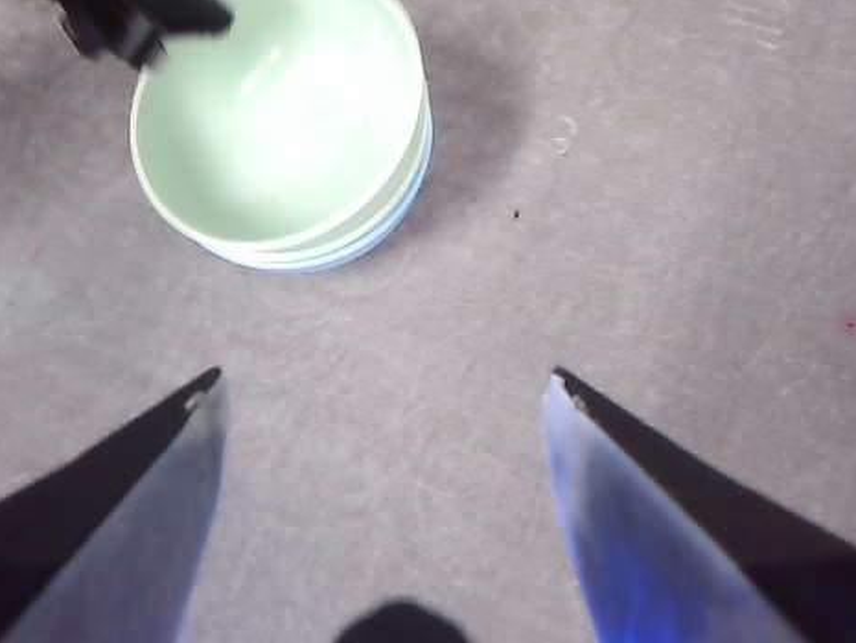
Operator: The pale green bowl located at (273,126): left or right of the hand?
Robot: left
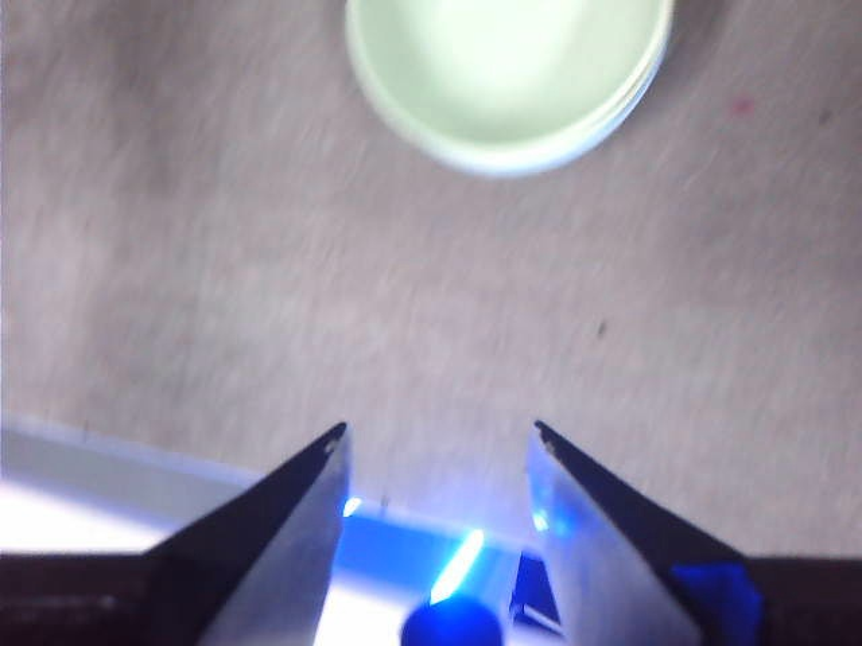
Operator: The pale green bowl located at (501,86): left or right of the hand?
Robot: right
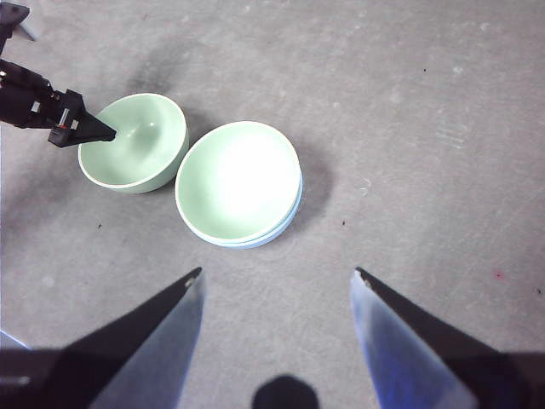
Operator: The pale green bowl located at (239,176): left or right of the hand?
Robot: left
